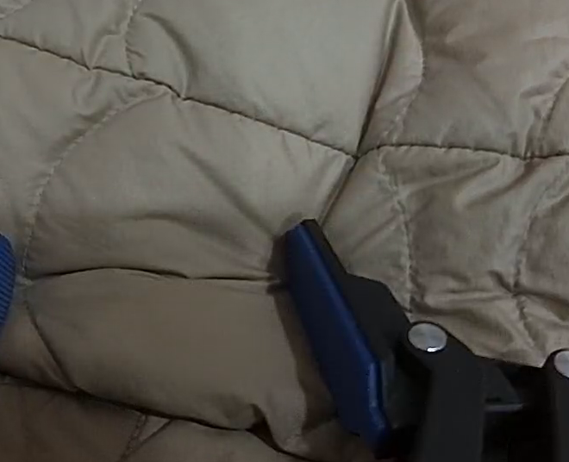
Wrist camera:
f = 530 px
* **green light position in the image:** not in frame
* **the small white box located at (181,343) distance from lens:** small white box not found
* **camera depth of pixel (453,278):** 11.1 centimeters
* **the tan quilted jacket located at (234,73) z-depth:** 12.2 centimeters
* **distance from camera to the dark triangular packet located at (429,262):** not in view
